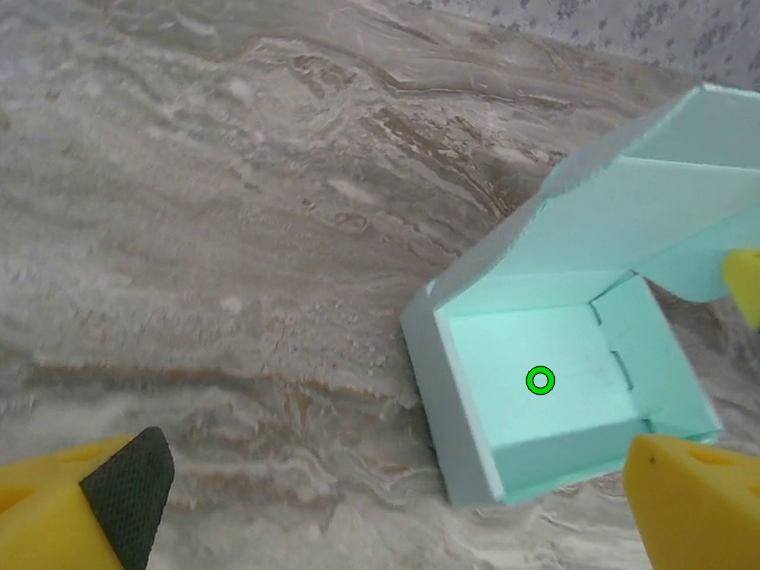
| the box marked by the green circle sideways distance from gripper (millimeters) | 87 to the right |
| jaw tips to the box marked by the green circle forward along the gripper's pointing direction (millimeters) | 153 |
